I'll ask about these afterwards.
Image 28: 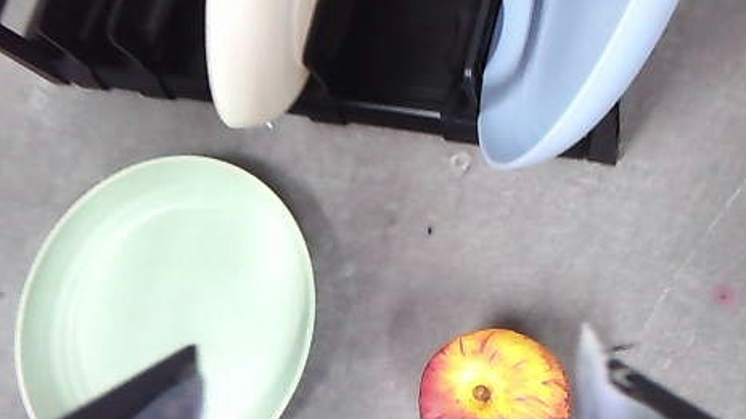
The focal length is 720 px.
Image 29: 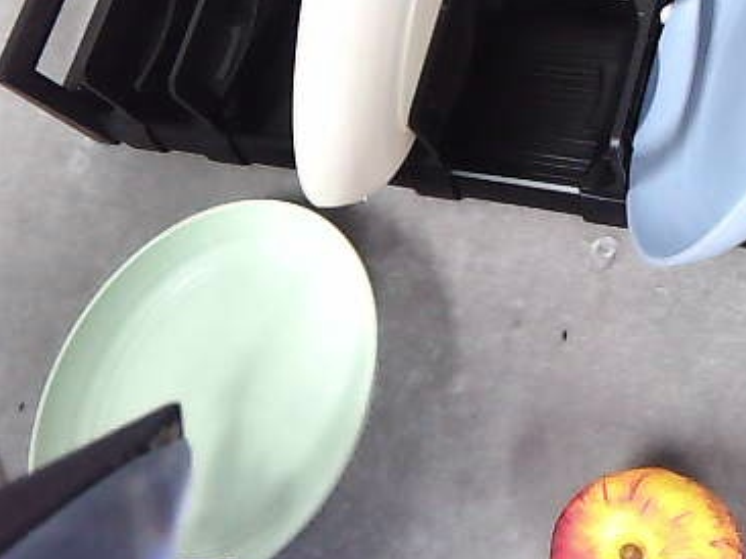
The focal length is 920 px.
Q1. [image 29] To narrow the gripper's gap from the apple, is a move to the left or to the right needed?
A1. right

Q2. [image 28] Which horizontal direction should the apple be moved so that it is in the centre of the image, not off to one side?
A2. left

